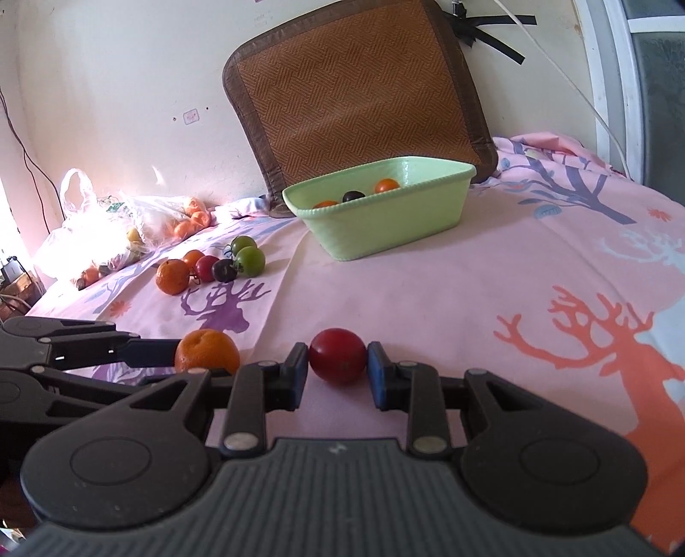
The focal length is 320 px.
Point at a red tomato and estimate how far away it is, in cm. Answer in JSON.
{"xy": [338, 356], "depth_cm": 13.3}
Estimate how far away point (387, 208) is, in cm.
24.1
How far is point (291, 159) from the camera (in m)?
0.51
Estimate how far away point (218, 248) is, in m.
0.40
